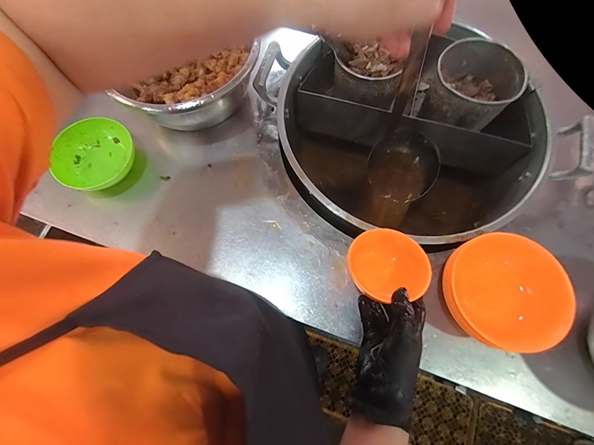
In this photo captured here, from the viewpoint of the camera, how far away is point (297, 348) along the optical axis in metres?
0.357

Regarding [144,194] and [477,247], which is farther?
[144,194]

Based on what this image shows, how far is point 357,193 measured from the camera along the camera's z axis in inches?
28.32

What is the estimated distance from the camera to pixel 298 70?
0.580 meters

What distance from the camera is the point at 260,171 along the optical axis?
550 mm

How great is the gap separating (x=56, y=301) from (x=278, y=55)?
1.695ft

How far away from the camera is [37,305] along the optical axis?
177mm

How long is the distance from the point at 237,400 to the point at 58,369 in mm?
116

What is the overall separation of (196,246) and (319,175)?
0.382 metres

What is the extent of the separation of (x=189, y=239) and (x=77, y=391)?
355 millimetres

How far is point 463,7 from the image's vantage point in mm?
770

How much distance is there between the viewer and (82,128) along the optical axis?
0.526 metres

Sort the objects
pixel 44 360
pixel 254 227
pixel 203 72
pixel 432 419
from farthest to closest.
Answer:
pixel 432 419
pixel 203 72
pixel 254 227
pixel 44 360

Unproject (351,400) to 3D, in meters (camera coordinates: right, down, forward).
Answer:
(0.060, 0.196, 0.333)

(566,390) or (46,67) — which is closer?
(46,67)

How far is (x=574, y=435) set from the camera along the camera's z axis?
3.962 feet

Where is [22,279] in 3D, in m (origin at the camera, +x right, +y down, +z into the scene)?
(-0.154, 0.032, 0.169)

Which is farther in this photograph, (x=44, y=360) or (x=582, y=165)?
(x=582, y=165)

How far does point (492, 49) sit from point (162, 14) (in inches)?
23.89

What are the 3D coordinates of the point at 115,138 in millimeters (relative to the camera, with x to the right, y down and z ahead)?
(-326, -151, 544)

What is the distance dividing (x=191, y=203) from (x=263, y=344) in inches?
13.35

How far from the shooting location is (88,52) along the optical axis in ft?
0.703

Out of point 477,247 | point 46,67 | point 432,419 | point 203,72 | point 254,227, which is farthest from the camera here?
point 432,419
